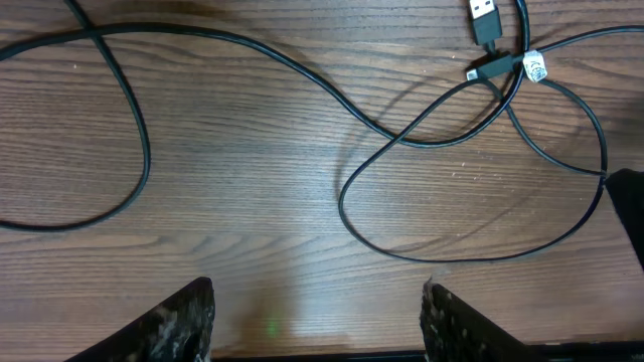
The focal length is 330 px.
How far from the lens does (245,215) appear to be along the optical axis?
270 mm

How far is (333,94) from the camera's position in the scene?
0.212 meters

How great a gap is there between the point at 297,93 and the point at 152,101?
0.305 ft

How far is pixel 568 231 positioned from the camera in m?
0.316

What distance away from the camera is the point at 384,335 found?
0.398m

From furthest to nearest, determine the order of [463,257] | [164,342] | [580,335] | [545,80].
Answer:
[580,335] > [463,257] > [545,80] > [164,342]

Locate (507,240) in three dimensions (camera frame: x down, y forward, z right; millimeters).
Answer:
(58, 317, 180)

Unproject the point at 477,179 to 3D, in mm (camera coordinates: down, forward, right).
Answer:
(-2, 269, 128)

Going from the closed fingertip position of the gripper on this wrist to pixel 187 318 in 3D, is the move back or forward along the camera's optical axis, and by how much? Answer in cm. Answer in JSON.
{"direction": "back", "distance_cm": 1.9}

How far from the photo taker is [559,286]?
0.369 meters

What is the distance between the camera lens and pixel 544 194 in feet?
0.938

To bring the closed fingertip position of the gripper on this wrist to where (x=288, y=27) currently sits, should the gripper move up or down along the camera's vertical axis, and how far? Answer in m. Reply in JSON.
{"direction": "up", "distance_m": 0.124}

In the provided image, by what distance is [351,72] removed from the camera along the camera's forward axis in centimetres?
21.0

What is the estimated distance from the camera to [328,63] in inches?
8.06

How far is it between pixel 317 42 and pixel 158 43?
93 mm

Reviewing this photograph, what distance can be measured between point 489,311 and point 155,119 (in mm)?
405

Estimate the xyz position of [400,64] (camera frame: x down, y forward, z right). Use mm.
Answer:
(-75, 209, 50)

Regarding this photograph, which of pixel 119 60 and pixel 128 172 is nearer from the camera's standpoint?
pixel 119 60

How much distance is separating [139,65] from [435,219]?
254 mm

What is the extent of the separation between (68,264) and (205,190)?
0.152 m

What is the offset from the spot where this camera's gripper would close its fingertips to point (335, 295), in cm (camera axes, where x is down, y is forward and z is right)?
(8.5, 24.7, 1.4)

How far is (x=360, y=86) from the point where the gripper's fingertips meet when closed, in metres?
0.156

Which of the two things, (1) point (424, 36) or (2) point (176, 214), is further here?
(2) point (176, 214)

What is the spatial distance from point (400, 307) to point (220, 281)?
198 millimetres

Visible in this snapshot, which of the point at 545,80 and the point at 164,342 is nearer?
the point at 164,342

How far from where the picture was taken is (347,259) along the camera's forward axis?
0.312m

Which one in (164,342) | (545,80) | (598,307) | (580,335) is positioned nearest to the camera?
(164,342)
